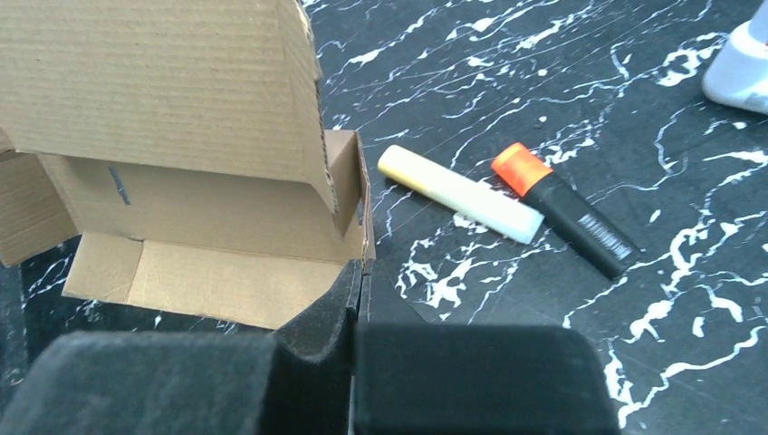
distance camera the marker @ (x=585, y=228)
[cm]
The depth is 23.7 centimetres.
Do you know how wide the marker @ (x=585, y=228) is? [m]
I'd estimate 0.025 metres.
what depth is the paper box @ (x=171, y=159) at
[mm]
The camera is 176 millimetres from the paper box @ (x=171, y=159).
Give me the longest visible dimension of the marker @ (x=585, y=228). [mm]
Probably 104 millimetres.
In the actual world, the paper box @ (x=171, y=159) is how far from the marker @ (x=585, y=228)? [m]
They're about 0.228 metres apart.
